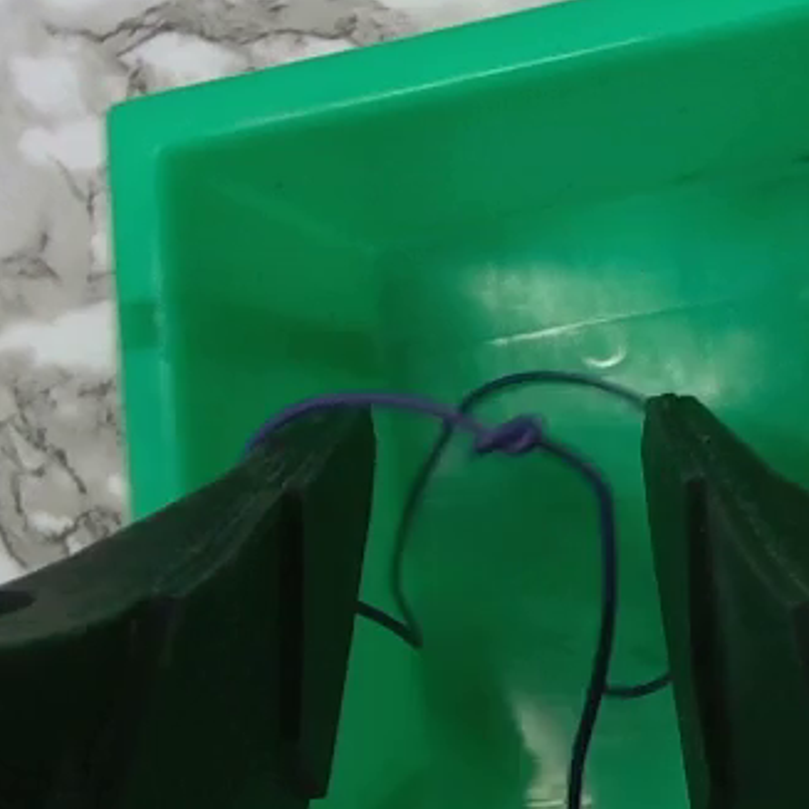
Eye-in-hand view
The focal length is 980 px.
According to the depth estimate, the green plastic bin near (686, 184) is 19.8 cm from the camera.
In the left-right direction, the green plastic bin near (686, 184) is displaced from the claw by 3.5 cm to the right.
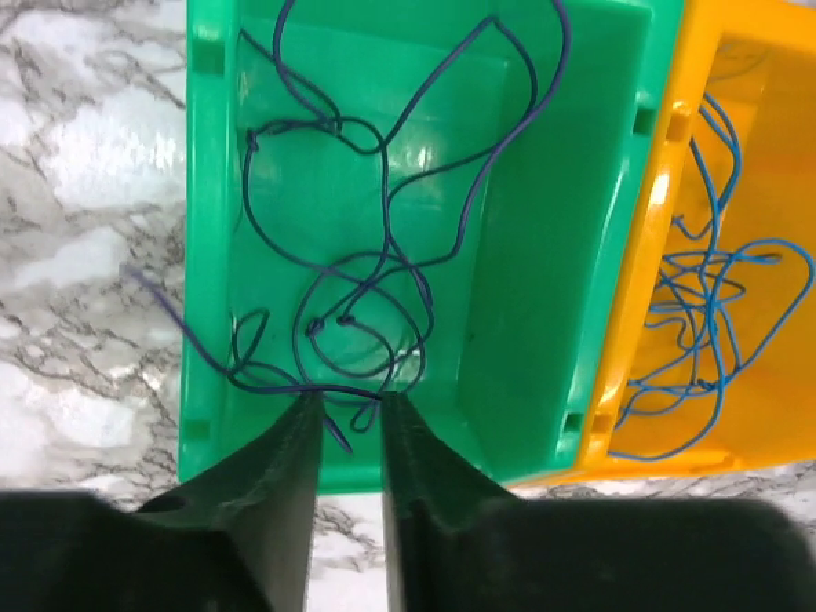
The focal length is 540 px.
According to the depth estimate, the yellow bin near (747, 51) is 15.3 cm from the camera.
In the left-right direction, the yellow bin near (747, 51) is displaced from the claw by 11.2 cm to the right.
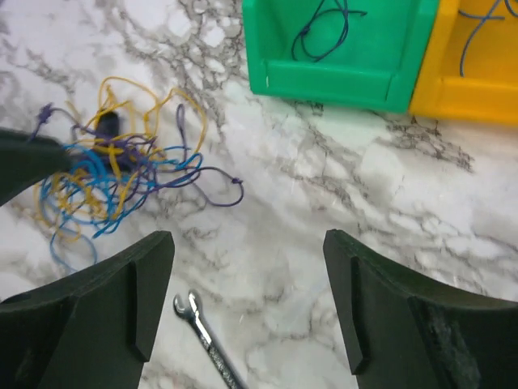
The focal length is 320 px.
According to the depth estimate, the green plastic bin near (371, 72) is 21.7 cm from the camera.
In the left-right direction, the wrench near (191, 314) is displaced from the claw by 5.5 cm to the left.
